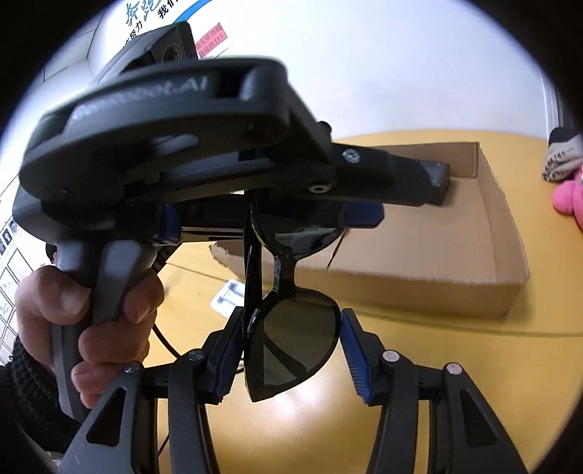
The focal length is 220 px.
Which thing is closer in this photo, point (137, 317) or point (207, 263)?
point (137, 317)

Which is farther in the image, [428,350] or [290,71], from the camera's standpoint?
[290,71]

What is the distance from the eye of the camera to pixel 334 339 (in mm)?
112

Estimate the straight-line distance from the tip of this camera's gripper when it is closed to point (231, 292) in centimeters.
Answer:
26.7

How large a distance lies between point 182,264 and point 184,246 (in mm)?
109

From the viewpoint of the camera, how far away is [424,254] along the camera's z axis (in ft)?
0.924

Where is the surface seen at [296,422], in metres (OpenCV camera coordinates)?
(0.004, 0.181, 0.190)

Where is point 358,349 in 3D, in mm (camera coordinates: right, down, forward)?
(27, 40, 85)

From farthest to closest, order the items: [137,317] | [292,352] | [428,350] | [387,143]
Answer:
[387,143] > [428,350] > [292,352] > [137,317]

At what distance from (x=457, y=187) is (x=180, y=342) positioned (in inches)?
24.17

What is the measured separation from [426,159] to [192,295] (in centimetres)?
58.5

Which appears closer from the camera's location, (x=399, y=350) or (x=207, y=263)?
(x=399, y=350)

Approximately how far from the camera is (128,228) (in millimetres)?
75

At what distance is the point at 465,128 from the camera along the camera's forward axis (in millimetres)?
557

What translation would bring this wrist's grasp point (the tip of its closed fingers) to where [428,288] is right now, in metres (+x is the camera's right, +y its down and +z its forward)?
(0.143, 0.002, 0.076)

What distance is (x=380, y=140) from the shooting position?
70.7cm

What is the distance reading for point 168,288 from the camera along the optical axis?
506mm

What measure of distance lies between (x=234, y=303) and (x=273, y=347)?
0.889 feet

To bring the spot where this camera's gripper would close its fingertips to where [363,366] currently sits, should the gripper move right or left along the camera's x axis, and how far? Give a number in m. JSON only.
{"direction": "right", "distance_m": 0.026}

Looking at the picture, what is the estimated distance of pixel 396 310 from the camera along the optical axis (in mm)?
246

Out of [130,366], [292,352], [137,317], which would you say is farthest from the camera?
[292,352]

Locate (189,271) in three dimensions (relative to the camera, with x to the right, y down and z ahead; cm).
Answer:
(-26.2, 4.7, 52.8)

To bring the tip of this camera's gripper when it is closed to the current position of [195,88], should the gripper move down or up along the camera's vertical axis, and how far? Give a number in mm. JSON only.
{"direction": "up", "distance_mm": 77}

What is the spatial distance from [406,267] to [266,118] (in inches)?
11.38

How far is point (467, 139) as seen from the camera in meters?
0.502

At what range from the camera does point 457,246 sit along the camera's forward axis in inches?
10.29

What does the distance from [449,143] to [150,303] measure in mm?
524
